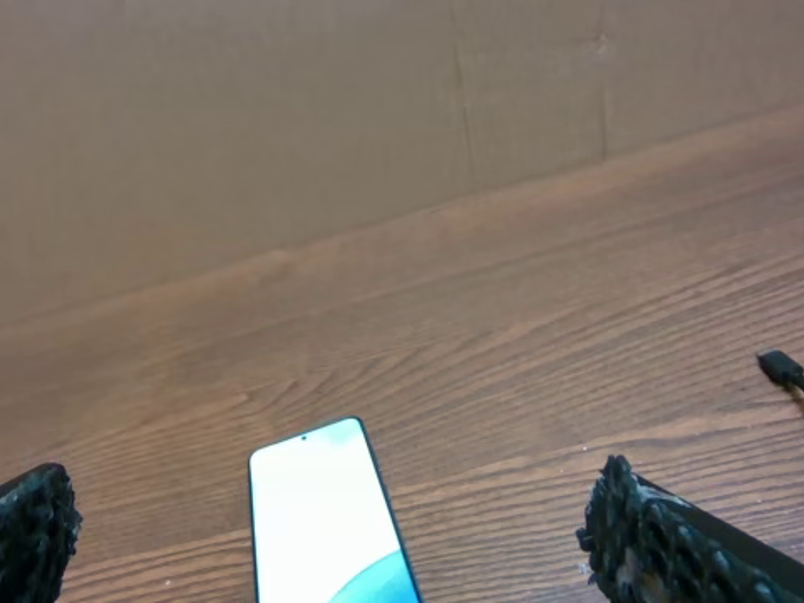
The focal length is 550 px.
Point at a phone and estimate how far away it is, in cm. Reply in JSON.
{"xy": [330, 553], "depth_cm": 26.6}
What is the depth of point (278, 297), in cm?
52.8
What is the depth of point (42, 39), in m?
0.519
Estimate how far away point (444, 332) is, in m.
0.409
